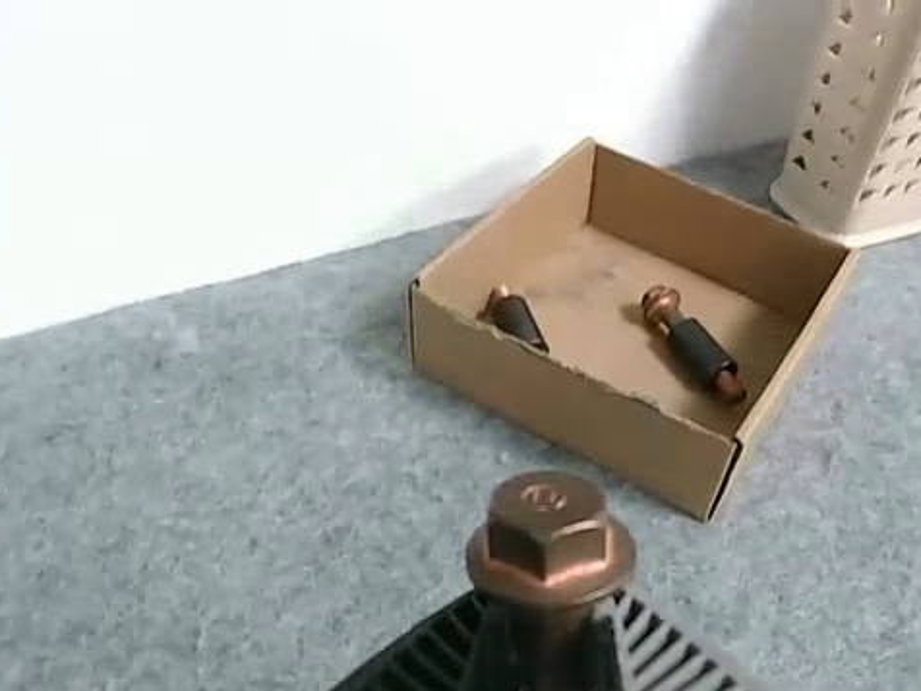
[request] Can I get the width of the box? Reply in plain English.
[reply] That'd be about 15.3 cm.
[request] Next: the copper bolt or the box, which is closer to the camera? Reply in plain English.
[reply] The copper bolt is nearer the lens.
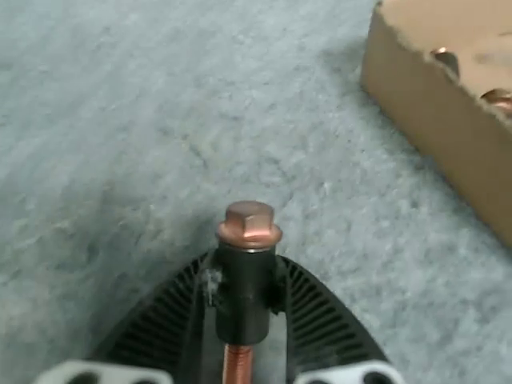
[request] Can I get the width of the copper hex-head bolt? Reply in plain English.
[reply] That'd be about 1.7 cm.
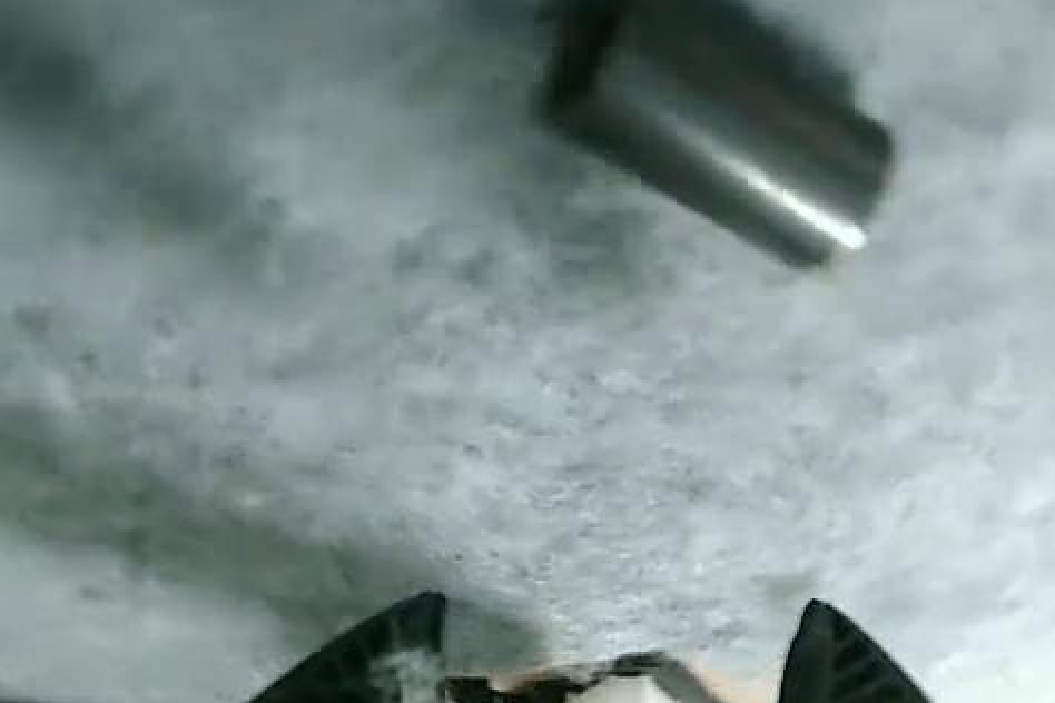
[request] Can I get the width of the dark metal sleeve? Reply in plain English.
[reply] That'd be about 2.1 cm.
